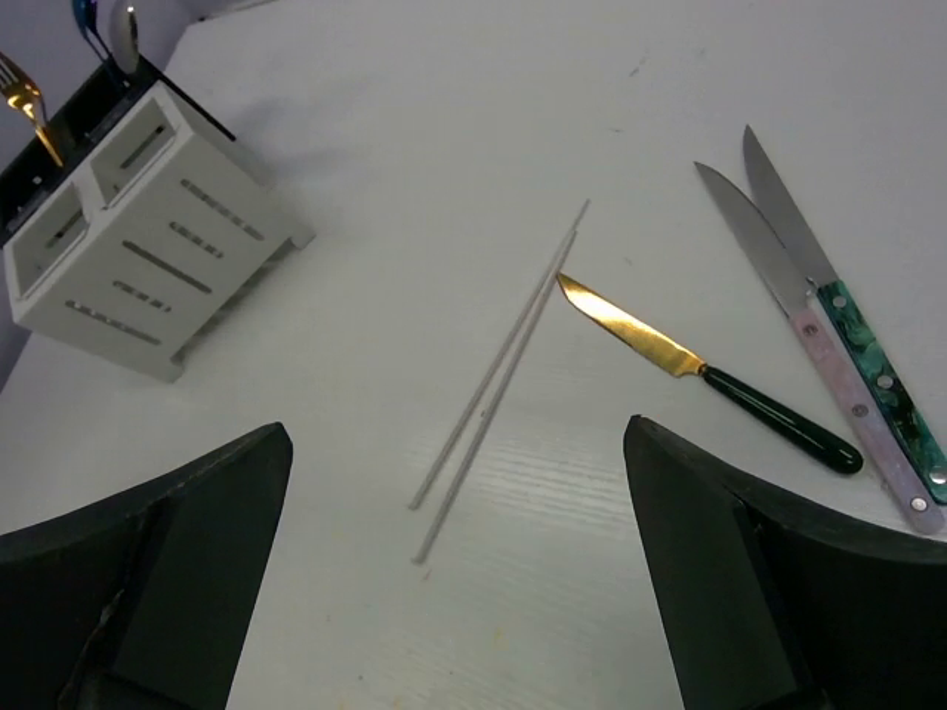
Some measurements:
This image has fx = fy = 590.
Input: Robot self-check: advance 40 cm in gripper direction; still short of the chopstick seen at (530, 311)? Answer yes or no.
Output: no
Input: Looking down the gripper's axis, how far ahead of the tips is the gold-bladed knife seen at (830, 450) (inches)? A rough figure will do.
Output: 2 in
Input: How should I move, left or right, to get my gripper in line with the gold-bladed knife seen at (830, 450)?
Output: right
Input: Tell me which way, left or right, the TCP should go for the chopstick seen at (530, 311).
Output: right
